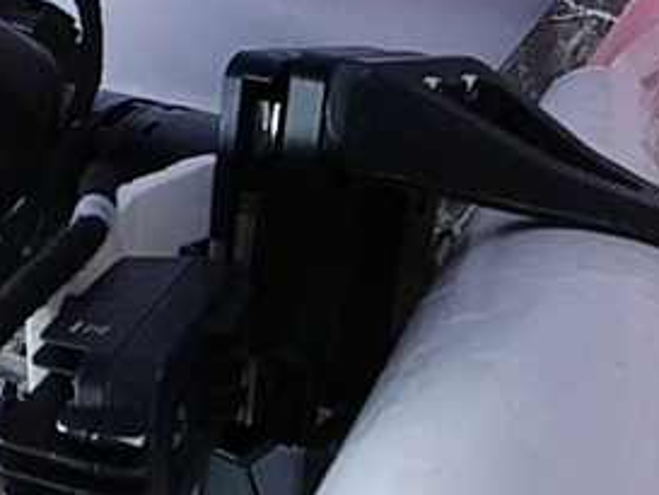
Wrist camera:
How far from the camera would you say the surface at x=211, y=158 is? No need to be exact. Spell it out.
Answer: Seven inches.
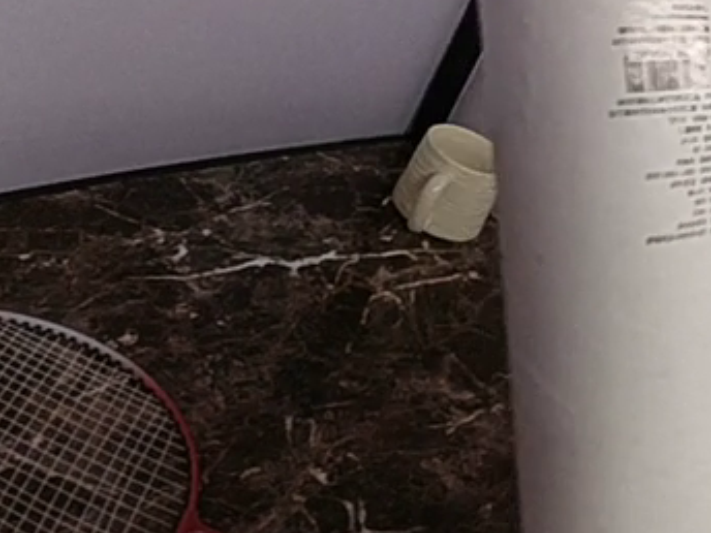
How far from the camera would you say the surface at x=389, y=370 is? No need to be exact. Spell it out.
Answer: Twenty-two inches.
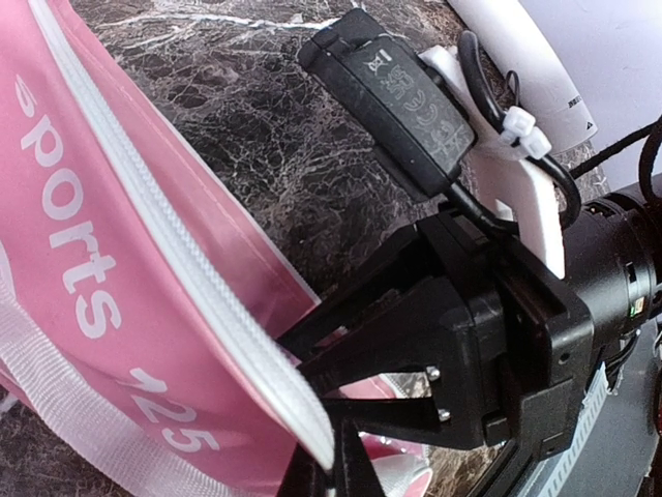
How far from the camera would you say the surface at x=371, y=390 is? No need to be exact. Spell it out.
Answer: Six inches.
